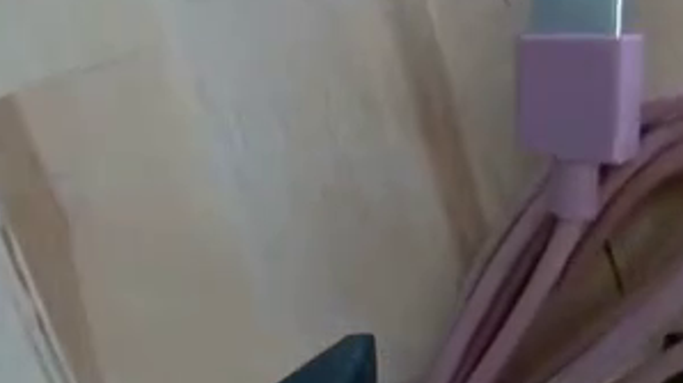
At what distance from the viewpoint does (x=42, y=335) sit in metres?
0.15

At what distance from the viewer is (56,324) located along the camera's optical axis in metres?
0.15

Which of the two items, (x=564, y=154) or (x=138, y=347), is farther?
(x=138, y=347)

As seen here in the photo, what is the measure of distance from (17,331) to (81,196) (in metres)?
0.04

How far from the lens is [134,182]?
0.14 meters

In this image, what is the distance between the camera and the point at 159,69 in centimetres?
12.8

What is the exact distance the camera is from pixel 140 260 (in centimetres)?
13.9

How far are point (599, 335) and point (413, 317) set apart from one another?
1.21 inches

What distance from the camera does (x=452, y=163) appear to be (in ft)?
0.36

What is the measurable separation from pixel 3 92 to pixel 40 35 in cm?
1.4

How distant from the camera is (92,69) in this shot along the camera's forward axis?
13.3 cm

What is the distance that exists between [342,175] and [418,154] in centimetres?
1.3

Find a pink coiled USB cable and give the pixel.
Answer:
(633, 280)

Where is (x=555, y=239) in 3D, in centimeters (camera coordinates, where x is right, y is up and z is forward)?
(3.0, -0.7, 10.1)

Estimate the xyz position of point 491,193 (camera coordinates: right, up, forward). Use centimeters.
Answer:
(2.3, 0.0, 10.9)

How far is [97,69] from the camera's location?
0.434 ft

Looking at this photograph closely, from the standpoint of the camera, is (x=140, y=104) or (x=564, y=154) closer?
(x=564, y=154)

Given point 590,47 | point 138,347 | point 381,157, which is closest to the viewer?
point 590,47
